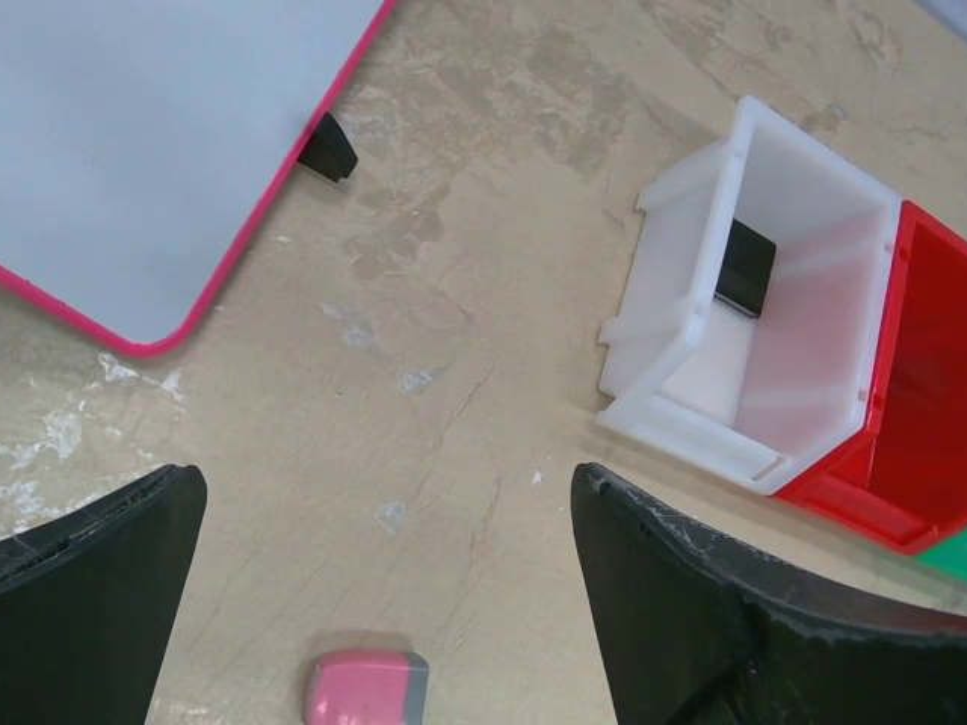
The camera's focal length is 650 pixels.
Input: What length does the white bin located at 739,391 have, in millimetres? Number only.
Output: 187
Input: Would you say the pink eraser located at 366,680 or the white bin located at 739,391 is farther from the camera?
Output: white bin
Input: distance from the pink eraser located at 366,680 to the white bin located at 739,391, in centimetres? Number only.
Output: 28.5
